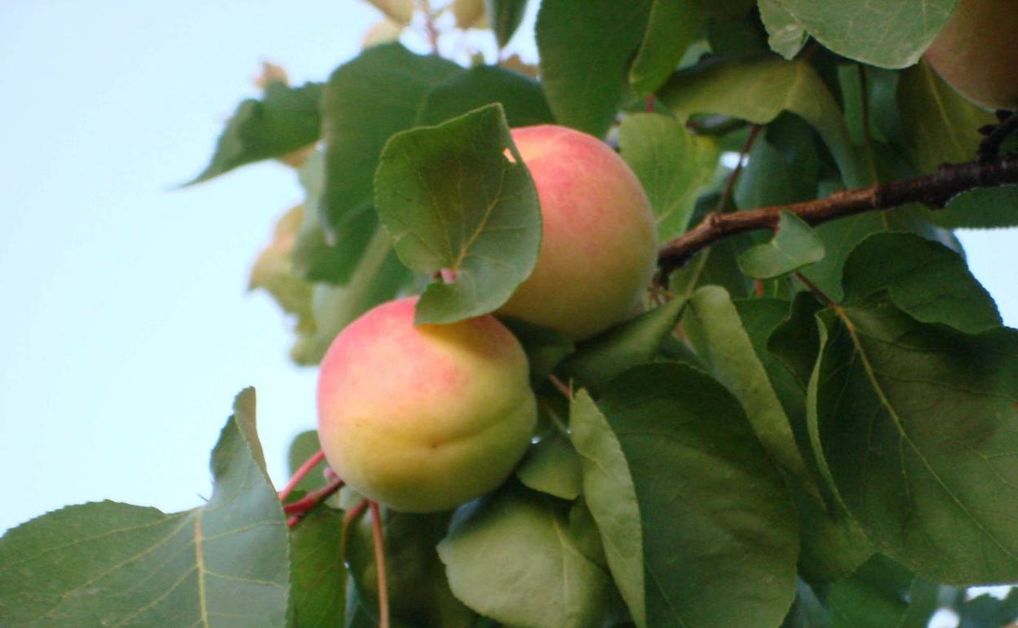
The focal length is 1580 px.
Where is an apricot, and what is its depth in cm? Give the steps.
Location: (423, 407)
Edge pixels: (318, 399), (536, 417)
Apparent size = sqrt((536 - 318)^2 + (417 - 399)^2) = 219 px
Physical size ≈ 4.6 cm
Distance from the camera = focal length * physical size / apparent size = 1580 * 4.6 / 219 = 33.2 cm
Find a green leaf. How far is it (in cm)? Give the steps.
Location: (460, 213)
Edge pixels: (446, 123), (476, 315)
Apparent size = sqrt((476 - 446)^2 + (315 - 123)^2) = 194 px
Physical size ≈ 4.0 cm
Distance from the camera = focal length * physical size / apparent size = 1580 * 4.0 / 194 = 32.6 cm
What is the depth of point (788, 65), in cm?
39.9
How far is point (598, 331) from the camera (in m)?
0.360
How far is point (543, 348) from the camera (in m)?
0.354
